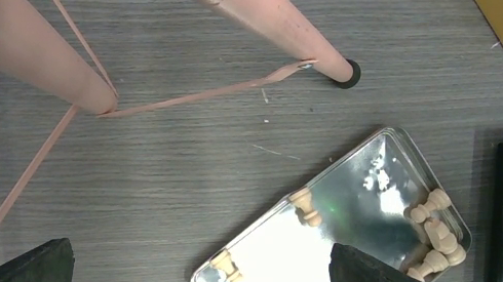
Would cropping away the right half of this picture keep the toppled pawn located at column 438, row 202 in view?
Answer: no
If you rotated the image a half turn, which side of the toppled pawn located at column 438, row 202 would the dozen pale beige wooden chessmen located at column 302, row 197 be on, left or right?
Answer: right
